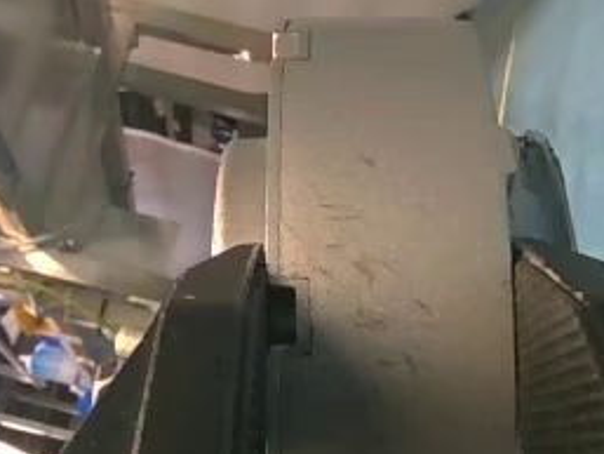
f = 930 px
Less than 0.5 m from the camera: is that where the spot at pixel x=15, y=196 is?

No.

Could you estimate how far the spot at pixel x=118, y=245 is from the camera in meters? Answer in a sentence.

It's roughly 1.108 m from the lens.

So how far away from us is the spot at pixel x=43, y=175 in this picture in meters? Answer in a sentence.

The camera is 0.978 m from the spot at pixel x=43, y=175.

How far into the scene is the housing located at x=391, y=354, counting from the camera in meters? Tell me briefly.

Looks like 0.093 m.

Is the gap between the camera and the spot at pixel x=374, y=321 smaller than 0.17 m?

Yes.

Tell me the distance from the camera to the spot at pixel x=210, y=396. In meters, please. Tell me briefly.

Close to 0.072 m.

